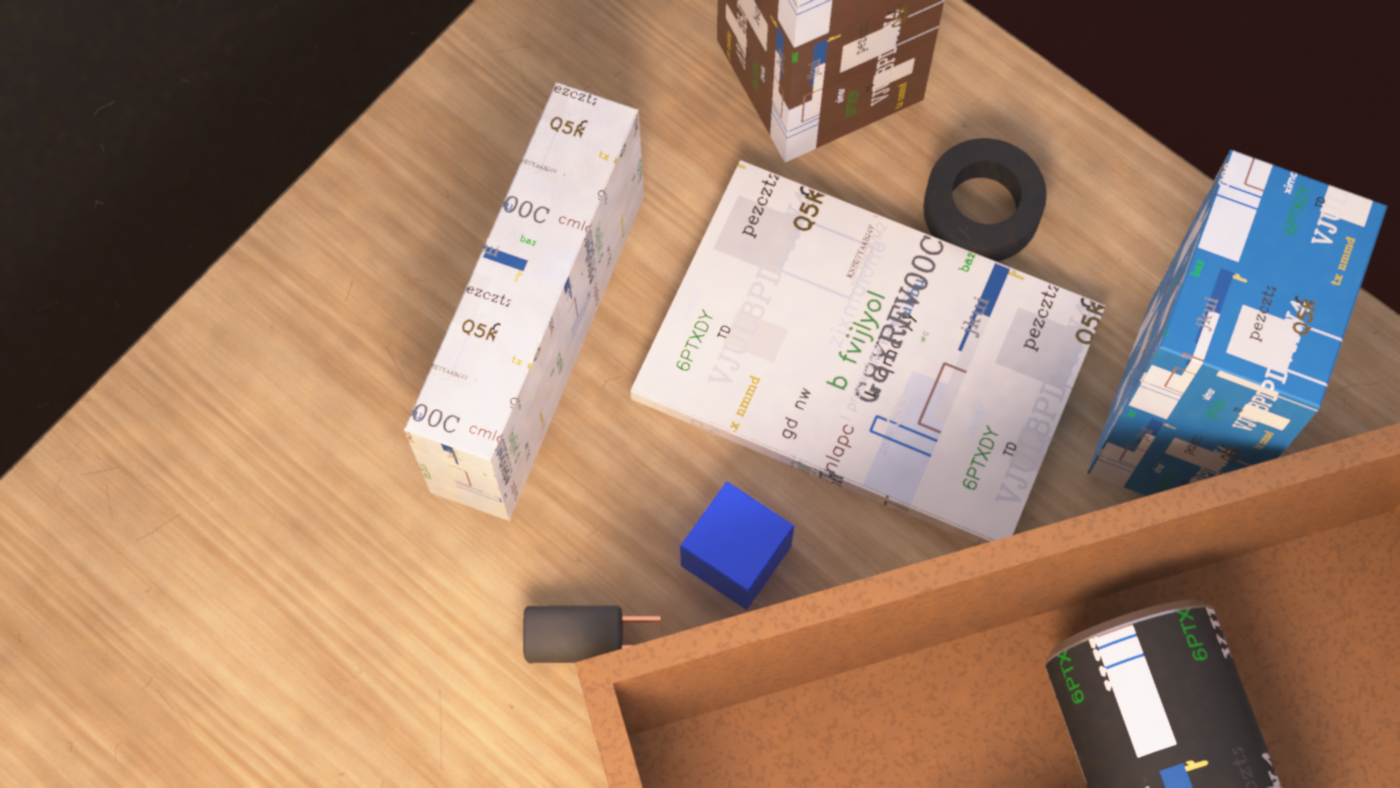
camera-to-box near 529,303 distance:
0.90 metres
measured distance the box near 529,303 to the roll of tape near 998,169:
0.25 metres
